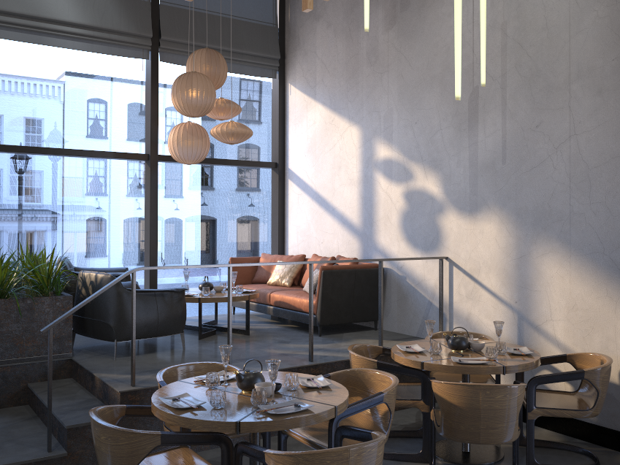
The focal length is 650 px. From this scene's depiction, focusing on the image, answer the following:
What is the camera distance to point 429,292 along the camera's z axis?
21.6 ft

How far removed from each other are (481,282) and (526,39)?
2218mm

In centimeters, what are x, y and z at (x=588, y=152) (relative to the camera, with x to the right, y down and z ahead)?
(221, -63, 507)

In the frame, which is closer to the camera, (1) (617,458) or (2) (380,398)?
(2) (380,398)

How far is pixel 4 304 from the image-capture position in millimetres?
5431

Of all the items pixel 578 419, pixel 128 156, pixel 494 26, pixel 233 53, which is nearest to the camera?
pixel 578 419

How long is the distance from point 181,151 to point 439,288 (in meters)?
3.13

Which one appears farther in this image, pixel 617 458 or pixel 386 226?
pixel 386 226

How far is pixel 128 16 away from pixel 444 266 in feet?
15.7

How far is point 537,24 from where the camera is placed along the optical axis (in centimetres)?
546

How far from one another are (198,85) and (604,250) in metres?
4.13

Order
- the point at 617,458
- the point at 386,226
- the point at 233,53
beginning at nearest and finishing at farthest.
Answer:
the point at 617,458, the point at 386,226, the point at 233,53

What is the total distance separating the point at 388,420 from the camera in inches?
156

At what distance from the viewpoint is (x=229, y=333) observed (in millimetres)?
5097

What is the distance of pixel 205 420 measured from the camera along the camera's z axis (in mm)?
3164

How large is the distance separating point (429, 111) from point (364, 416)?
11.5 feet

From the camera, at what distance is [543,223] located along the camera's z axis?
543cm

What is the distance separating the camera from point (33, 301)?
5467mm

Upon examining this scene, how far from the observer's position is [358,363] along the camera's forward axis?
15.7 ft

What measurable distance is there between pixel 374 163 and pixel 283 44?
2.70 m

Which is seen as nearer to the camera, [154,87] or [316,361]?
[316,361]

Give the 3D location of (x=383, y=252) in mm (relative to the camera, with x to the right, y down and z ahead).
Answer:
(815, 227, 7221)

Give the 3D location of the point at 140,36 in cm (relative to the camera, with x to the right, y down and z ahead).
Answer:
(-206, -239, 788)
